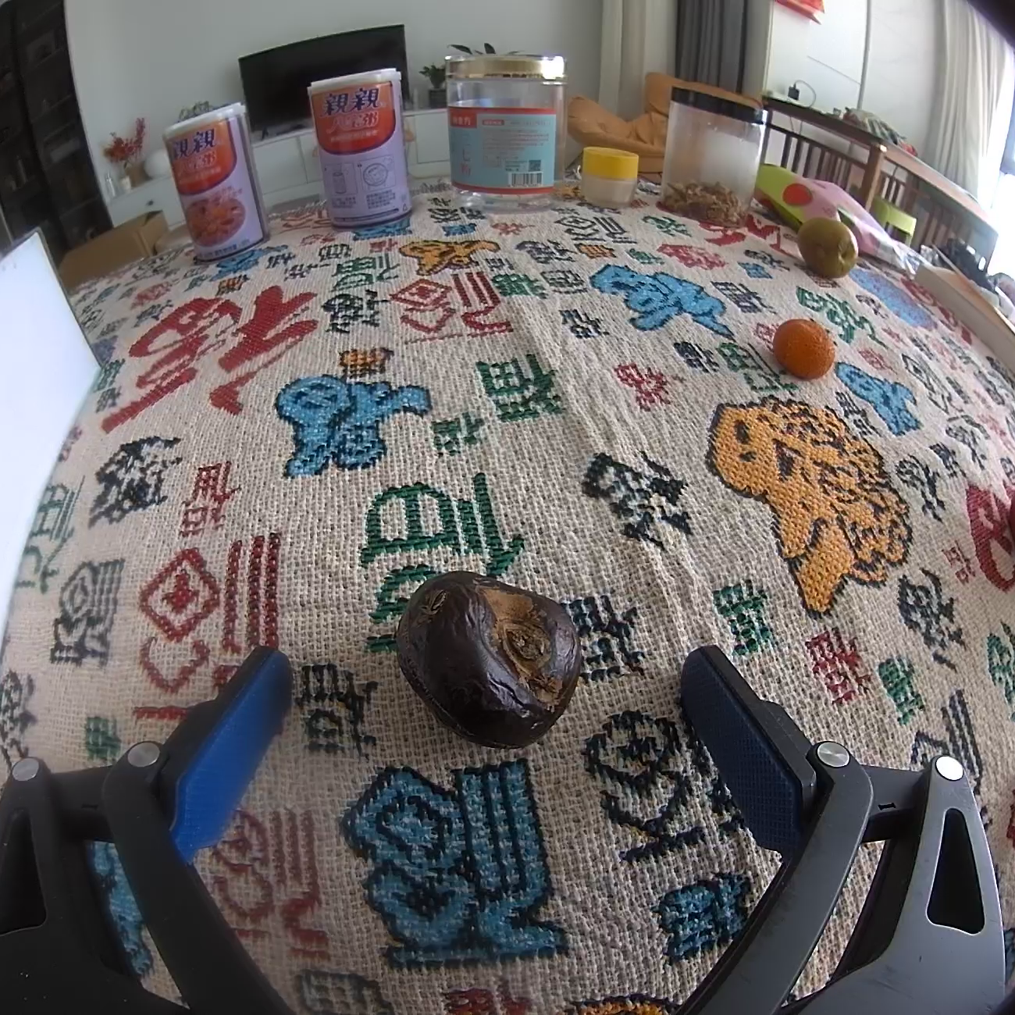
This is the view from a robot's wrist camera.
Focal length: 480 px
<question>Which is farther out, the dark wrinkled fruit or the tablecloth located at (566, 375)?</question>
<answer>the tablecloth</answer>
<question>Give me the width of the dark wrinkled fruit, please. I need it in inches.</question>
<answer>1.5 inches</answer>
